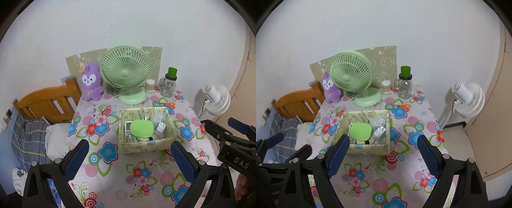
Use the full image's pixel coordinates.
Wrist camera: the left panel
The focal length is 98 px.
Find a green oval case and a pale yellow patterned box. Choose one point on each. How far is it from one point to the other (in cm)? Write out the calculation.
Green oval case: at (141, 128), depth ≈ 37.3 cm
Pale yellow patterned box: at (148, 146), depth ≈ 31.0 cm
Gap across the image ≈ 5.3 cm
Depth gap = 37.3 - 31.0 = 6.3 cm
Straight-line distance = √(gap across the image² + depth gap²) = √(5.3² + 6.3²) = 8.2 cm
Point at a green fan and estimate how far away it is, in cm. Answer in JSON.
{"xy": [125, 75], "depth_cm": 37.5}
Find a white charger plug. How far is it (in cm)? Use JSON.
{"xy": [160, 127], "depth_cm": 37.2}
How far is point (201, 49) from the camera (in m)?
0.46
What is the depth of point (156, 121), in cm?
39.0
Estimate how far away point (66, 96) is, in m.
0.66
